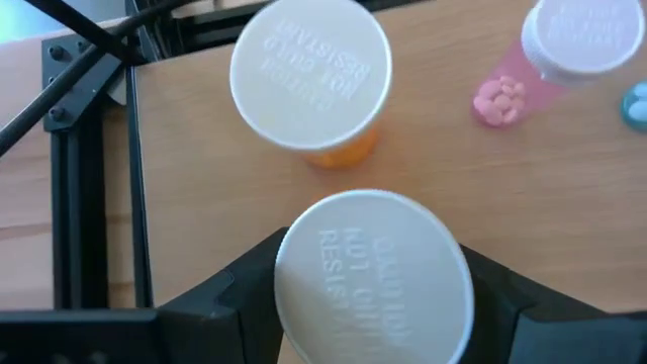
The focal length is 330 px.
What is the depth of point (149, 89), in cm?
16.7
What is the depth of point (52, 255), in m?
0.20
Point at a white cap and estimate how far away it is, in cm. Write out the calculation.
Location: (310, 70)
Endpoints: (229, 75), (390, 75)
Apparent span = 390 - 229 = 161 px
Actual span: about 4.4 cm
Depth = focal length * actual span / apparent span = 330 * 4.4 / 161 = 9.0 cm
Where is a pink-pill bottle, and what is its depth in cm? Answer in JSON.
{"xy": [582, 34], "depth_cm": 8.2}
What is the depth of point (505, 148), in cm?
14.1
